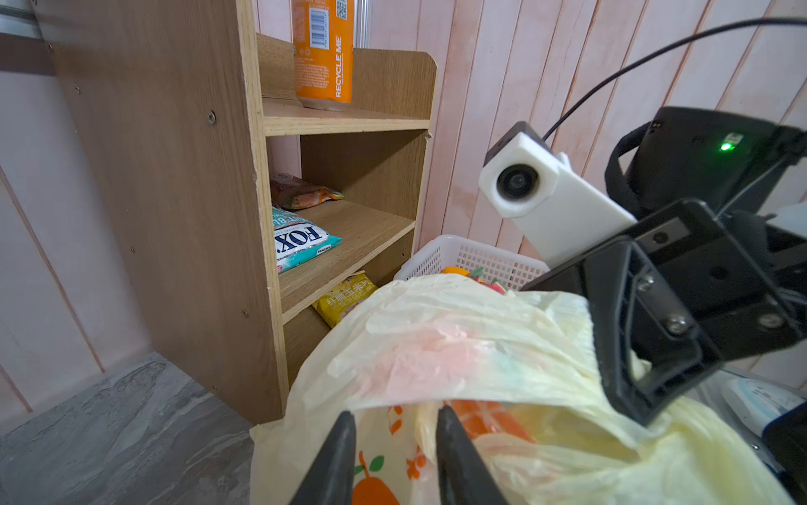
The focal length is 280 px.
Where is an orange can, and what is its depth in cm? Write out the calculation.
Position in the image: (320, 18)
Edge pixels: (295, 55), (352, 55)
Span in pixels = 352 - 295 = 57 px
Physical span ≈ 6.0 cm
Depth = focal length * physical span / span in pixels = 280 * 6.0 / 57 = 29.5 cm
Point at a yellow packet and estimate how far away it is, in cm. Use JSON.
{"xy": [357, 286], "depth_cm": 52.5}
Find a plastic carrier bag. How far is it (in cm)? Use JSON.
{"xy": [438, 341], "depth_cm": 10.6}
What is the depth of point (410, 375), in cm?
9.8
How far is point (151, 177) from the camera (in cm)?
25.1
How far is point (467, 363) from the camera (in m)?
0.10
